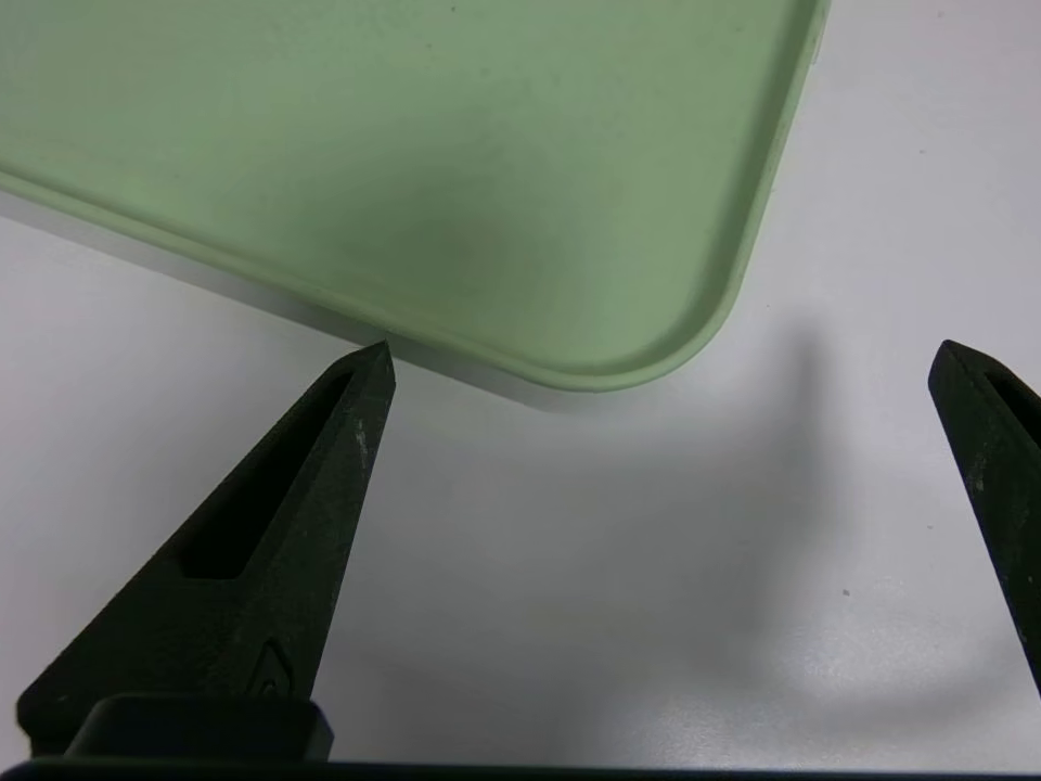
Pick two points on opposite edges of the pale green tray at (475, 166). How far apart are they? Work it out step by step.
True size: about 16.6 cm
Edge pixels: (20, 194), (766, 194)
Size in the image = 766 - 20 = 746 px
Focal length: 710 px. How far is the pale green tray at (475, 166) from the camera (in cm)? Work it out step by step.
Depth = focal length * true size / size in the image = 710 * 16.6 / 746 = 15.8 cm
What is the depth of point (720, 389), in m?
0.165
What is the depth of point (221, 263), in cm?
15.4
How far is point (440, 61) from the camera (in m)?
0.173
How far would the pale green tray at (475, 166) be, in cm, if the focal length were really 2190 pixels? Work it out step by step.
Depth = focal length * true size / size in the image = 2190 * 16.6 / 746 = 48.7 cm
